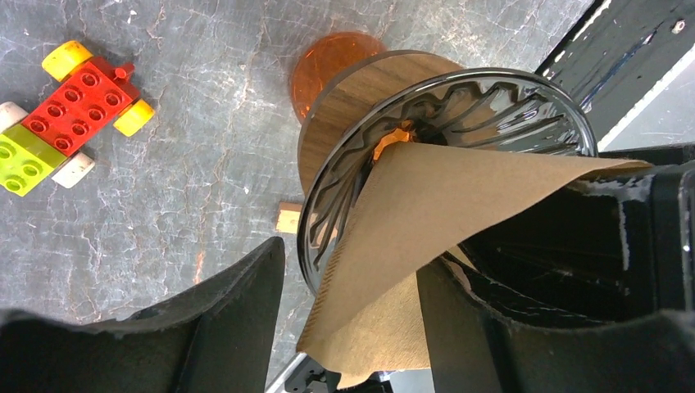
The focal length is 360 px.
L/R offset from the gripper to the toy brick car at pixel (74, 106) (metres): left by 0.18
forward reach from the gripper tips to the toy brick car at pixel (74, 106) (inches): 4
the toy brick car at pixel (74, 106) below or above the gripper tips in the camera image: above
